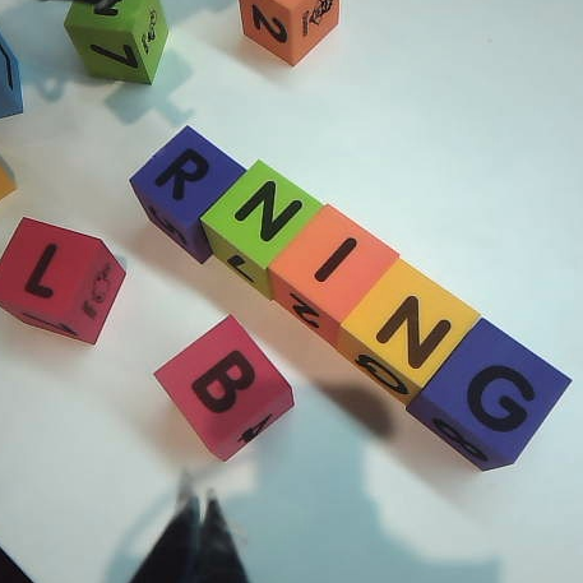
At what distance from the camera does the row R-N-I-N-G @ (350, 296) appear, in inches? around 11.9 in
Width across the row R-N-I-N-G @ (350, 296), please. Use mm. around 64 mm
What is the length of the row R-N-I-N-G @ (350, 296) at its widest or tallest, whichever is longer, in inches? around 9.8 in
